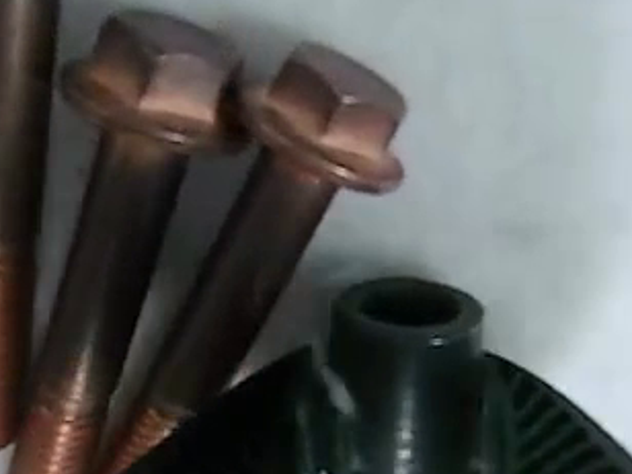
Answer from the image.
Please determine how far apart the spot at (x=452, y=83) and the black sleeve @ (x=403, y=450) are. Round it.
Close to 5 cm.
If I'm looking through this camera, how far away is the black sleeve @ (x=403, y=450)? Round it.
I'd say 11 cm.
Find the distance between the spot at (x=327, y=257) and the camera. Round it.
Approximately 13 cm.
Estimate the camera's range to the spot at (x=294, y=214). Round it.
Close to 12 cm.
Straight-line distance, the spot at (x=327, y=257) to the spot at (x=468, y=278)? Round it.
approx 2 cm
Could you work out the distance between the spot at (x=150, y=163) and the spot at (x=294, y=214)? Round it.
2 cm
